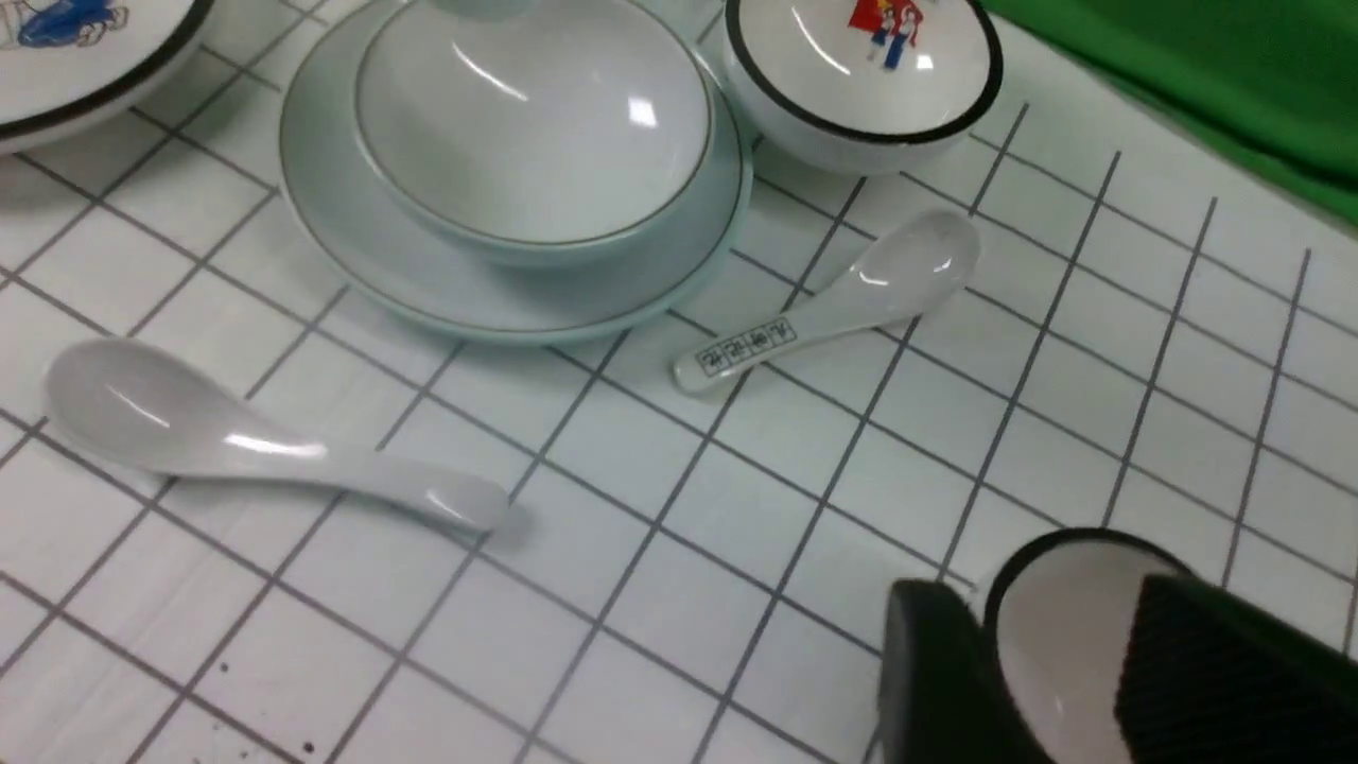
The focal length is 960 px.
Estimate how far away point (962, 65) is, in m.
0.392
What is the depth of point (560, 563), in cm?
32.1
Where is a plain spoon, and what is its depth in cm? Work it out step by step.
Position in the image: (917, 263)
Endpoints: (700, 393), (976, 232)
Span in the image = √((976 − 700)² + (393 − 232)²) = 320 px
Physical span ≈ 12.5 cm
Distance = focal length × physical span / span in the image = 960 × 12.5 / 320 = 37.5 cm
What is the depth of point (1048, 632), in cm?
28.5
